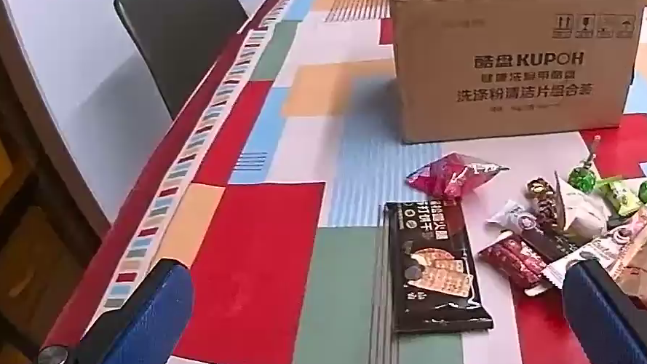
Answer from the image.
Question: Suppose the arm on whichever side of the frame is closer handles the dark cracker pack. Is that the right-side arm?
Answer: yes

Question: Would cropping away the right half of this picture keep the dark cracker pack in view?
Answer: no

Question: With only a small cloth at hand, which would be harder to cover completely, the cardboard box at column 490, row 30 or the dark cracker pack?
Answer: the cardboard box

Question: If only a small saucer is free to put one down on, which would fit on it less easily, the dark cracker pack or the cardboard box at column 490, row 30?
Answer: the cardboard box

